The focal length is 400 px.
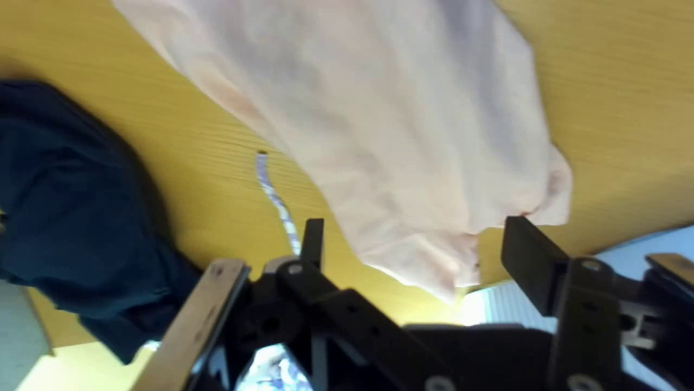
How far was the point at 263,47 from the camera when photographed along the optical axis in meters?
0.30

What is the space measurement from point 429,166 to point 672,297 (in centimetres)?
24.0

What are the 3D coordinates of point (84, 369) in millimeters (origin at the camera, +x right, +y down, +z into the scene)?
(-426, 279, 645)

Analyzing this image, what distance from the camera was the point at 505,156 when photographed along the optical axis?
0.32m

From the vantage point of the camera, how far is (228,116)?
0.34 meters

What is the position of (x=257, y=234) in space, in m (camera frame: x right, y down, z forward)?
(-0.096, 0.040, 0.423)

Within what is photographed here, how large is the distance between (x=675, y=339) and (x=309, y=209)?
0.31m

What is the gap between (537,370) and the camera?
8.4cm

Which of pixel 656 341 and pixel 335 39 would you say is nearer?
pixel 656 341

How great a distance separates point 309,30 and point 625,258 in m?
0.35

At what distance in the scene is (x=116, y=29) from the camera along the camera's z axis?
1.011 ft

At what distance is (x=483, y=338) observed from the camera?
0.307ft

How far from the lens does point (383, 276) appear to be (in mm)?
435

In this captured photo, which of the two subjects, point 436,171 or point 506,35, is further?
point 436,171

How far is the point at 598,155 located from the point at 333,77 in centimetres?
22.5

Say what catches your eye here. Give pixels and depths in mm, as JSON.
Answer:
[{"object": "t-shirt", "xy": [380, 109], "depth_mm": 319}]

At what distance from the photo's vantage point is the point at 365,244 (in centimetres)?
39.9
